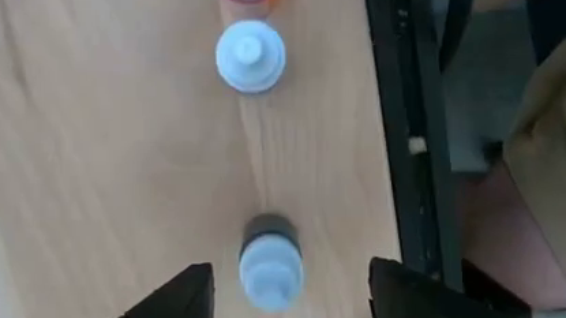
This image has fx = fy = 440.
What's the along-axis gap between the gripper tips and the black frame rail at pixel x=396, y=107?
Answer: 43 mm forward.
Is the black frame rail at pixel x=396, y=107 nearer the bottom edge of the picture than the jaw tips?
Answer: No.
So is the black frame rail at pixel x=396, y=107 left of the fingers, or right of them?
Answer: Right, that's it.
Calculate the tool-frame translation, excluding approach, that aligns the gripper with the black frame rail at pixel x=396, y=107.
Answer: It's 36 mm right and 34 mm up in the gripper's frame.
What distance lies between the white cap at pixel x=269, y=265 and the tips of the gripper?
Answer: Approximately 6 mm.
